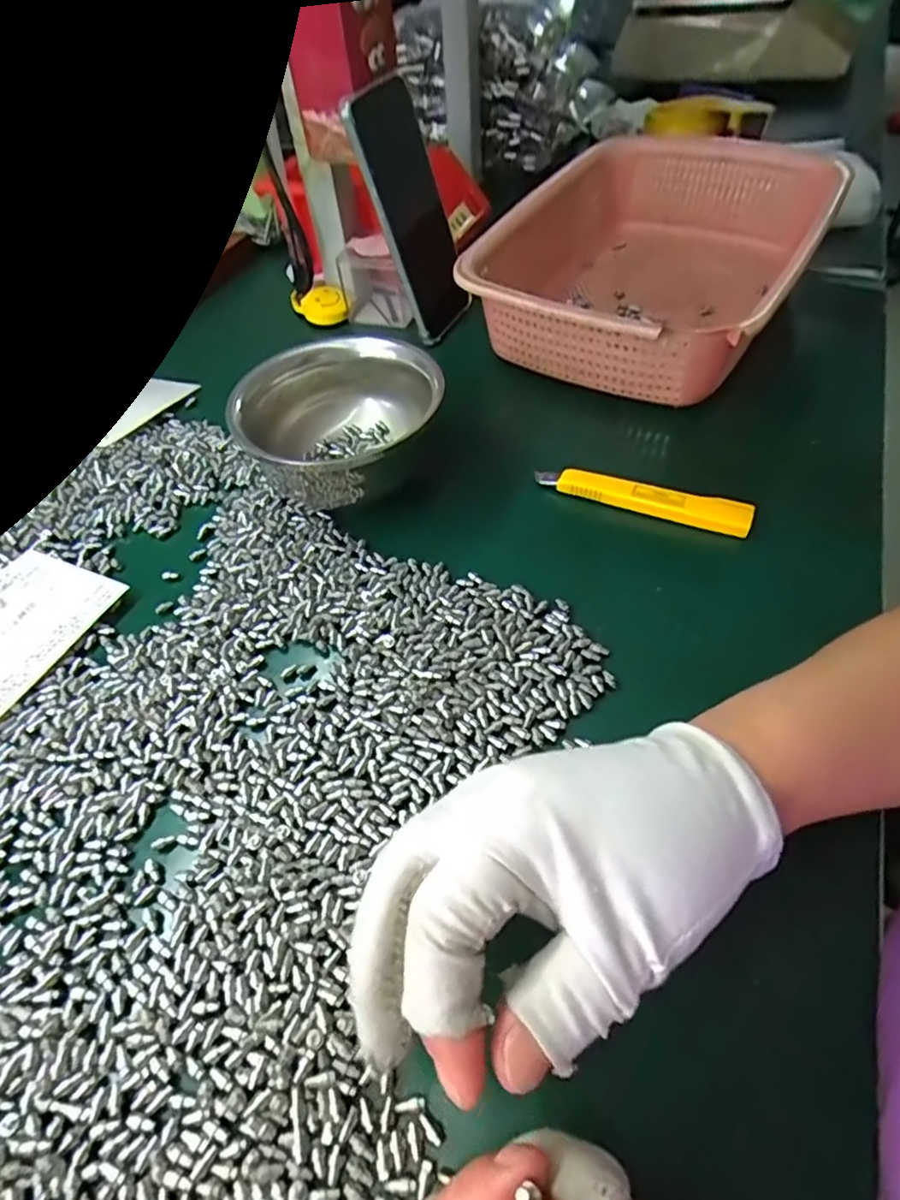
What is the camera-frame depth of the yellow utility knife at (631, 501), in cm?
37.0
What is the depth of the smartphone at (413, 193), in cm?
46.6
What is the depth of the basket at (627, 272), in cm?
48.4
